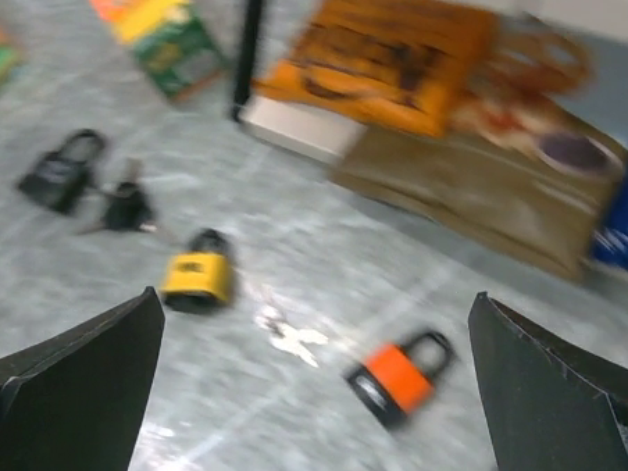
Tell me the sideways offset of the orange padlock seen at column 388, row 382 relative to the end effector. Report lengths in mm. Around 42 millimeters to the right.
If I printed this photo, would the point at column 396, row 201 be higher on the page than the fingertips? Yes.
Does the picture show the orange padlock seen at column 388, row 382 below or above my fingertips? The orange padlock seen at column 388, row 382 appears below the fingertips in the picture.
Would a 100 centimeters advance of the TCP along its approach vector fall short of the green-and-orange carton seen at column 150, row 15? No.
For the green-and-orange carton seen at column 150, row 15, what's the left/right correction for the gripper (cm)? For the green-and-orange carton seen at column 150, row 15: 16.3 centimeters to the left.
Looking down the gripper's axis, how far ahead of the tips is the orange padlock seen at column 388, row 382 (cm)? 7.8 centimeters.
